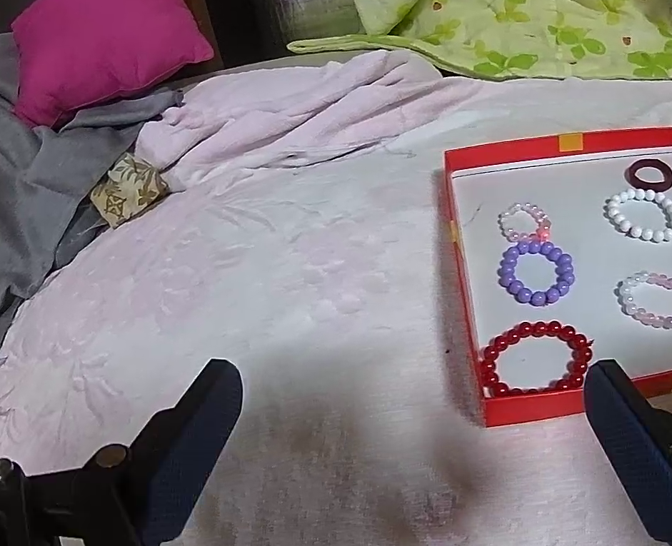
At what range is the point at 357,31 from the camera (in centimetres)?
88.2

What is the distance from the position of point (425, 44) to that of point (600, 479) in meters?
0.681

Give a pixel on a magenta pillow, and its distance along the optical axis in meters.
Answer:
(107, 24), 0.599 meters

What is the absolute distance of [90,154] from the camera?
0.566 m

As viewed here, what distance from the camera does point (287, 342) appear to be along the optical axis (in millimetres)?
310

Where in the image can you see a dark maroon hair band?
[651, 175]

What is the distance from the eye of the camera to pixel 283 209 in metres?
0.452

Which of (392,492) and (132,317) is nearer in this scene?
(392,492)

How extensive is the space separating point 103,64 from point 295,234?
0.526 metres

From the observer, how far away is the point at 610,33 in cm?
58.9

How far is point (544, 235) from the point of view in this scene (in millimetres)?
305

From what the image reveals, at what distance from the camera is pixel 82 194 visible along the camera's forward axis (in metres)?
0.536

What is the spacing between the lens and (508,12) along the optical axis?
2.156ft

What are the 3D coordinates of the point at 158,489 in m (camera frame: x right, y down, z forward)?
(-0.036, 0.042, 0.073)

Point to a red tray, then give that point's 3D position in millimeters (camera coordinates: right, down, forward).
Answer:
[660,388], at (173, 68, 184)

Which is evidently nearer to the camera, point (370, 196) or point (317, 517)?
point (317, 517)

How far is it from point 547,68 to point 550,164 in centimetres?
32.0

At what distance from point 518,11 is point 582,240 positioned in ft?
1.958

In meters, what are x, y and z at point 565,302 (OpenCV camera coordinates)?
(0.150, 0.021, 0.259)

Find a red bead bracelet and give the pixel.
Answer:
(535,357)

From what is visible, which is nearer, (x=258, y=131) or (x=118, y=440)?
(x=118, y=440)
